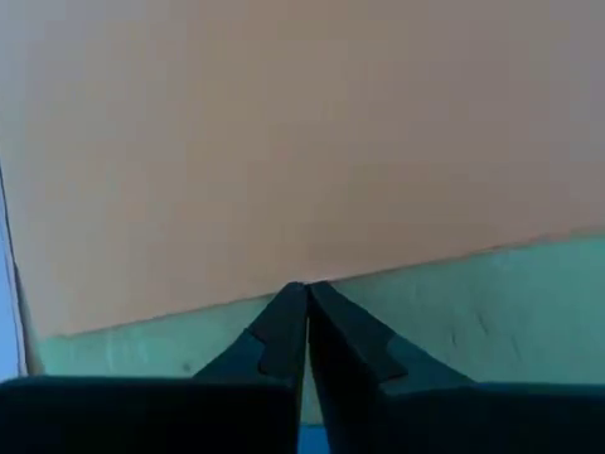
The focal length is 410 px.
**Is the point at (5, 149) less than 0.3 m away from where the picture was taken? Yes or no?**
Yes

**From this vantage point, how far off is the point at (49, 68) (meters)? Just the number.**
0.121

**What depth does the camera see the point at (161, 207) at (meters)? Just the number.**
0.113

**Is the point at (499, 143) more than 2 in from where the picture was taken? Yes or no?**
Yes

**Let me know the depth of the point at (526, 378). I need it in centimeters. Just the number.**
9.3

